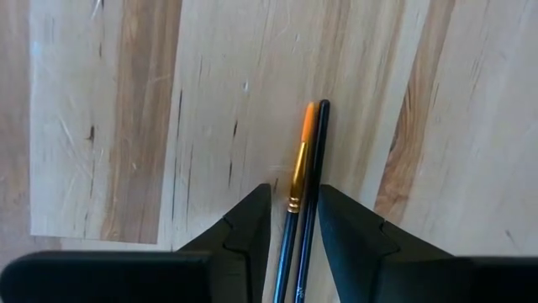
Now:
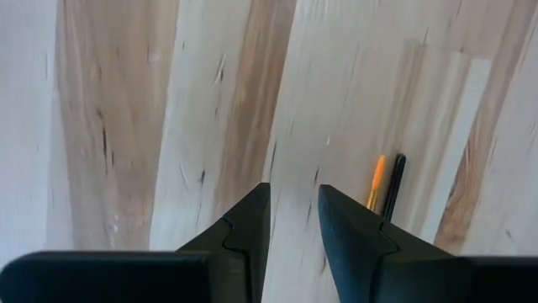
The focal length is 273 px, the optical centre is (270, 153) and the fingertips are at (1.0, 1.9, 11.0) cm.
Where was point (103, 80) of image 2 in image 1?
out of view
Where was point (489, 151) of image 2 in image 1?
[431, 99]
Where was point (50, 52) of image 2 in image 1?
out of view
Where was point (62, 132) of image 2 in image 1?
out of view
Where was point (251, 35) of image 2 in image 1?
out of view
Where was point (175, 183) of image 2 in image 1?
[56, 143]
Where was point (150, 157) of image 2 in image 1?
[17, 110]
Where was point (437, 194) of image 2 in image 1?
[377, 148]
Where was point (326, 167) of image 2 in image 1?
[246, 119]
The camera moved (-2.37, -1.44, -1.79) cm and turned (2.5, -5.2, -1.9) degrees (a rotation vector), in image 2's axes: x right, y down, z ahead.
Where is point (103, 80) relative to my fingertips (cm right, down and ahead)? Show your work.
In image 1: out of view, so can't triangulate
Estimated depth ≈ 10.6 cm
Right of the camera = (x - centre x) · depth / focal length = (103 - 270) · 10.6 / 273 = -6.5 cm
Down from the camera = (y - centre y) · depth / focal length = (80 - 153) · 10.6 / 273 = -2.8 cm
From the fingertips = (right, down, depth) - fingertips = (-6.5, -2.8, 10.6) - (1.0, 1.9, 11.0) = (-7.5, -4.7, -0.4) cm
Between the fingers? no
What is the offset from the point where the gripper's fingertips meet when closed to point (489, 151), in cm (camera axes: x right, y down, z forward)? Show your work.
In image 1: (431, 99)
Lens distortion: small
With the camera's turn undone = (431, 99) rotated by (-2.5, 5.2, 1.9) degrees = (467, 114)
Parallax in y = 114 - 151 = -37 px
Pixels from centre = 114 - 153 = -39 px
Depth = (focal length · move down - pixels from centre · move ahead) / parallax = (273 · (-1.44) - (-39) · (-1.79)) / (-37) = (-393.12 - 69.81) / (-37) = -462.93 / (-37) = 12.5 cm
Right of the camera ≈ 10.2 cm
Down from the camera ≈ -0.1 cm
From the fingertips = (right, down, depth) - fingertips = (10.2, -0.1, 12.5) - (1.0, 1.9, 11.0) = (9.2, -2.0, 1.5) cm
Between the fingers? no
